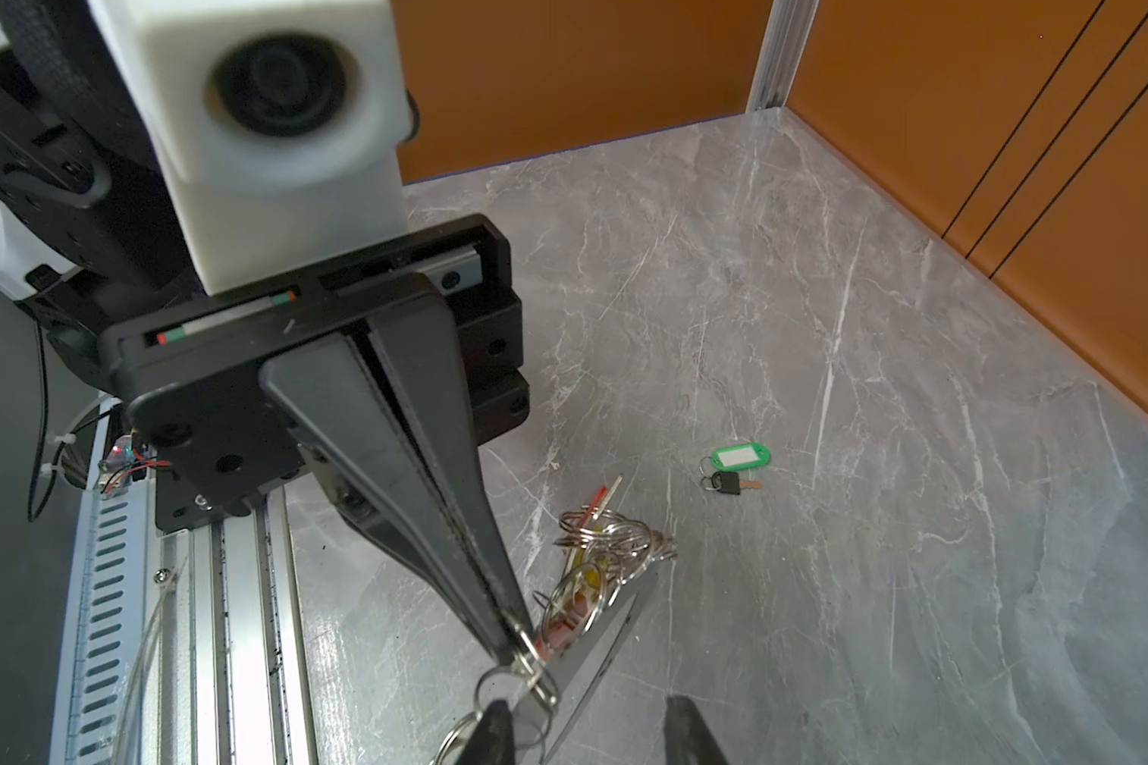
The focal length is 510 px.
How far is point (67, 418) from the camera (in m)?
0.411
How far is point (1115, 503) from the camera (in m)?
0.412
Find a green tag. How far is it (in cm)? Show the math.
Position in the image: (745, 456)
Opposite edges: (712, 463), (769, 451)
Apparent span = sqrt((769 - 712)^2 + (463 - 451)^2) = 58 px
Real span: about 4.9 cm
Distance from the camera = focal length * real span / apparent span = 510 * 4.9 / 58 = 43.1 cm
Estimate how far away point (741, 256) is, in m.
0.556
